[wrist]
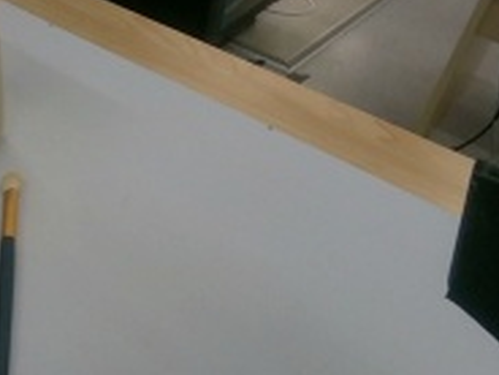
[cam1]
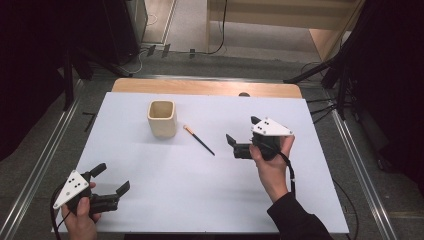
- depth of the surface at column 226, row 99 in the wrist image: 46.1 centimeters
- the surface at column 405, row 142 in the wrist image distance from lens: 46.5 centimeters
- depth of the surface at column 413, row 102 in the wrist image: 197.6 centimeters
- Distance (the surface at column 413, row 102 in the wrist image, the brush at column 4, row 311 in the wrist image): 186.0 centimeters
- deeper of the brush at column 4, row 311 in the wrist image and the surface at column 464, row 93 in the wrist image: the surface at column 464, row 93 in the wrist image
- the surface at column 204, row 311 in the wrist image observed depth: 28.0 centimeters
